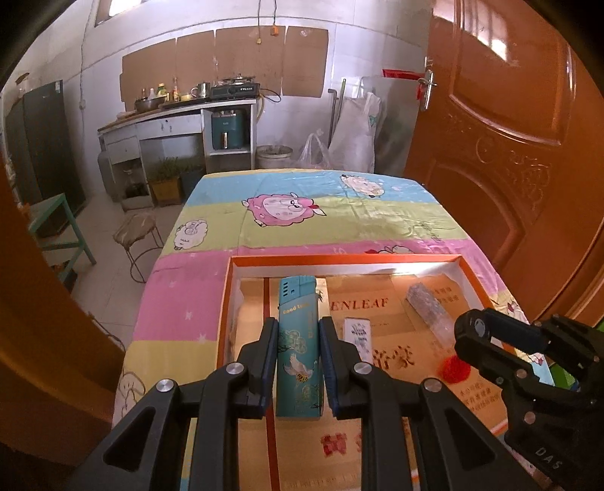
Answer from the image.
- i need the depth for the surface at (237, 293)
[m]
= 0.236
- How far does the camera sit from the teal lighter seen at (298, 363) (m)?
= 0.108
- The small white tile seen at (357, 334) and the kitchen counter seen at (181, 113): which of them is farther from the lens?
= kitchen counter
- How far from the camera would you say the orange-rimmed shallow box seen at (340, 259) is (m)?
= 0.251
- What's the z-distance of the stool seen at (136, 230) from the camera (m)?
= 0.911
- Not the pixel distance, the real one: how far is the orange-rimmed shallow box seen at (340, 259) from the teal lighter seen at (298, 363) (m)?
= 0.159
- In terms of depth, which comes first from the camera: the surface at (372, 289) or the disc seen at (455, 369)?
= disc seen at (455, 369)
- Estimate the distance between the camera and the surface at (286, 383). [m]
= 0.103
